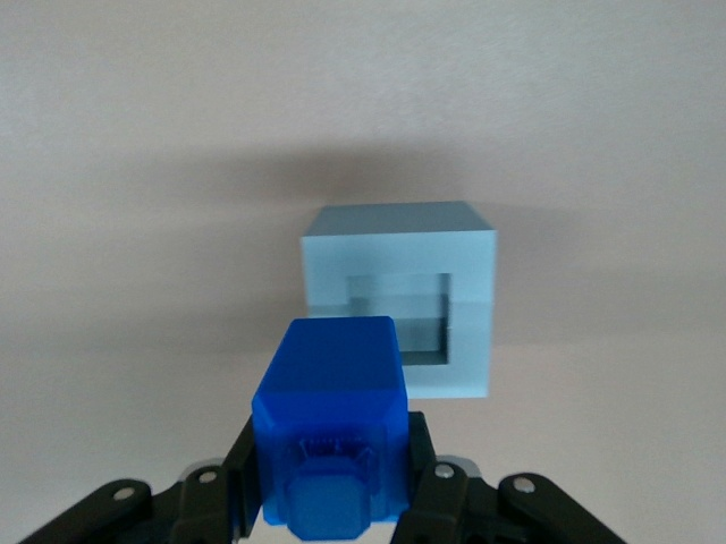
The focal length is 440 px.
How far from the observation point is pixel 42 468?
350 millimetres

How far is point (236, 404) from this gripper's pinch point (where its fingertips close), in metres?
0.199

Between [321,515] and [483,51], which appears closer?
[321,515]

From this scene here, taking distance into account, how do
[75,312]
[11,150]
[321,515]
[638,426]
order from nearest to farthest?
[321,515] < [11,150] < [75,312] < [638,426]

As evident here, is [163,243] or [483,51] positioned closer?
[483,51]

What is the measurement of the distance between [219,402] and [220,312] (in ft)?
0.246

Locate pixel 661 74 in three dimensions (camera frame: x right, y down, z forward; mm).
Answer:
(171, -116, 251)

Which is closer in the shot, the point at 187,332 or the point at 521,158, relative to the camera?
the point at 521,158

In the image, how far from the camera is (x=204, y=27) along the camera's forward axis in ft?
0.813

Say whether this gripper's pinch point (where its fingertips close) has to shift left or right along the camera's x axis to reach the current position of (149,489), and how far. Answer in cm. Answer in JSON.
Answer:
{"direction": "left", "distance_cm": 4.2}

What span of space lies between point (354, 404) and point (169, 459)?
0.931 feet

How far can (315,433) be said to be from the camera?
130mm

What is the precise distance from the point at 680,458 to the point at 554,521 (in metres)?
0.334

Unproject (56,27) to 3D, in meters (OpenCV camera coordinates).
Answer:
(-0.179, -0.141, 0.249)

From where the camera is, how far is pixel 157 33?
249 millimetres

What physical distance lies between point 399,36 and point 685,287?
248 millimetres

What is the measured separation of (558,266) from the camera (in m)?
0.289

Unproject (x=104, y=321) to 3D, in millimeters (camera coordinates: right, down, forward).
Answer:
(-186, 34, 307)

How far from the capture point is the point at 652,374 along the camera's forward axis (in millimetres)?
313

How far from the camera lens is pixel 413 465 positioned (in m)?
0.116

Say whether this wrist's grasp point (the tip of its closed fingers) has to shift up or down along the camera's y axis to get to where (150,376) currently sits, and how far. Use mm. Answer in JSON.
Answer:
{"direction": "down", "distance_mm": 24}

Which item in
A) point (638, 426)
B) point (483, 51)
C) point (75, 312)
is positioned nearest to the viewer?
point (483, 51)

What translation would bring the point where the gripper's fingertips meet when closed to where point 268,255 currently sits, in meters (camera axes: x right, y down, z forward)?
(-0.056, -0.065, 0.135)

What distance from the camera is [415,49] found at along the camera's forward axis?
25.0 centimetres

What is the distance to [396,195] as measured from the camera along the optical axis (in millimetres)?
276

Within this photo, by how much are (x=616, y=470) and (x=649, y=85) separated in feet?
0.924

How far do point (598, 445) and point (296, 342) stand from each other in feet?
0.921
